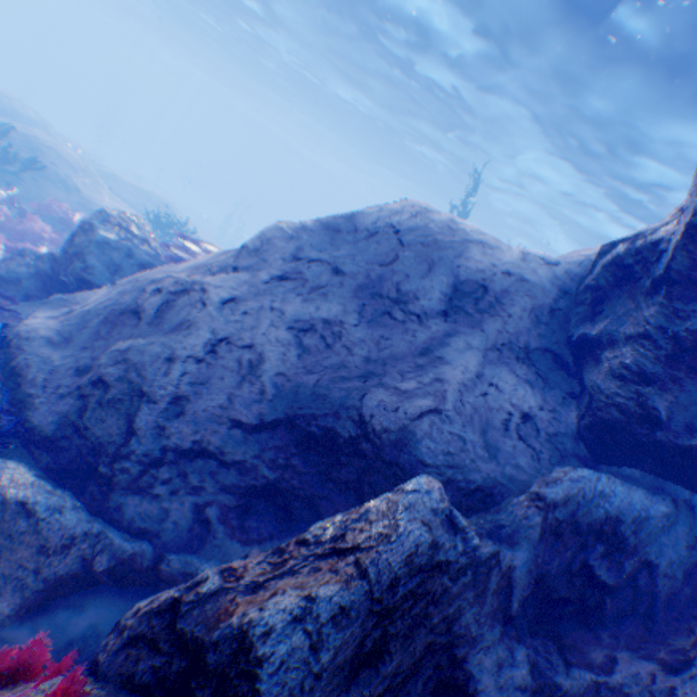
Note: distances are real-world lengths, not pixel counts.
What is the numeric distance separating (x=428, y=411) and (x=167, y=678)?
2627 mm

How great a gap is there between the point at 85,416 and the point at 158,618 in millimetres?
2635

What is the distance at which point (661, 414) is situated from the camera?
162 inches

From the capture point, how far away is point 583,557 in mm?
3912

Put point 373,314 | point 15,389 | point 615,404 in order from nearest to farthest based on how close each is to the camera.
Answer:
point 615,404 → point 373,314 → point 15,389

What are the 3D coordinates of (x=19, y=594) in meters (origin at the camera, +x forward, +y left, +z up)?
(3.93, 2.42, -1.84)

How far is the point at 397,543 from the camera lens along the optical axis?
287 centimetres

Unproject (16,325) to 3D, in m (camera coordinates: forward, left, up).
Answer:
(6.74, 4.04, 0.25)

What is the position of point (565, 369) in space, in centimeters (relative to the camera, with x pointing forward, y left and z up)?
(544, -243, -25)

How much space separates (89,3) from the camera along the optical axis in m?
62.4

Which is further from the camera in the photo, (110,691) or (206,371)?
(206,371)

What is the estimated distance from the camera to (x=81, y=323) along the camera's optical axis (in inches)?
246

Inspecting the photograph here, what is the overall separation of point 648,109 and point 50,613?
16601mm

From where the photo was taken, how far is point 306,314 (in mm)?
5418

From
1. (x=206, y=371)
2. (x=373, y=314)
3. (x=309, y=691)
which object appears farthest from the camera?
(x=373, y=314)

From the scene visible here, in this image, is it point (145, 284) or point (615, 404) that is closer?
point (615, 404)

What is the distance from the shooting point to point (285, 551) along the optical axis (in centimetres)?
322

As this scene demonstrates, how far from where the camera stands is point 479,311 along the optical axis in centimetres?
532

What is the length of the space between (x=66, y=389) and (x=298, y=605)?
3.91m

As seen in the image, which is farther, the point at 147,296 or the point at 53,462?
the point at 147,296

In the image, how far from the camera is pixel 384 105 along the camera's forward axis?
2874 centimetres

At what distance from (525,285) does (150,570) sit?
4.54 metres

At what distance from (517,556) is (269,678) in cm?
194
